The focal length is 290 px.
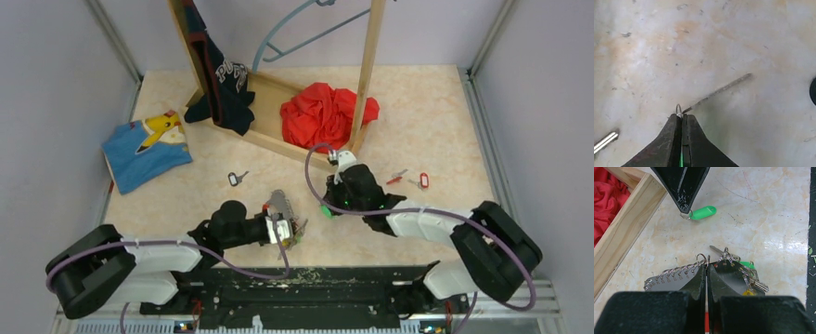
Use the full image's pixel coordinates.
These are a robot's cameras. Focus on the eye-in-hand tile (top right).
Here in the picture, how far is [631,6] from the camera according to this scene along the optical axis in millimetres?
192

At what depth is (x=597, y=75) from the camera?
0.199 m

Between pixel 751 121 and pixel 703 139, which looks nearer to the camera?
pixel 703 139

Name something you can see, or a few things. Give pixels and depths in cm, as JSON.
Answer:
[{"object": "thin key blade", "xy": [717, 91], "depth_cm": 17.7}]

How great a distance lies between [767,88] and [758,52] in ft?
0.071

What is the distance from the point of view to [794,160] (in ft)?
0.543

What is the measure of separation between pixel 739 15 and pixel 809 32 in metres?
0.041

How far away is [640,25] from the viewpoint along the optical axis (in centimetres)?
19.0

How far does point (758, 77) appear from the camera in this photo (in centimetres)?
17.1

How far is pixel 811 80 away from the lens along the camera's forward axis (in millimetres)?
163

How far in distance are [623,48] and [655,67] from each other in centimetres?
2.7

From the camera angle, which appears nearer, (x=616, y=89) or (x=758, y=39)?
(x=758, y=39)

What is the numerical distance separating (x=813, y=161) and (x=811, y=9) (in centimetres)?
8.4

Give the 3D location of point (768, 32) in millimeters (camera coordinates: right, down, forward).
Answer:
(37, -29, 169)

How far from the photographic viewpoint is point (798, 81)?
0.541ft

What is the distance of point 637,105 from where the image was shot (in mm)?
191

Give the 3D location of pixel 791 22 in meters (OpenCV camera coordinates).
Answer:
(0.049, -0.035, 0.166)

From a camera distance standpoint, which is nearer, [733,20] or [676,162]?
[676,162]
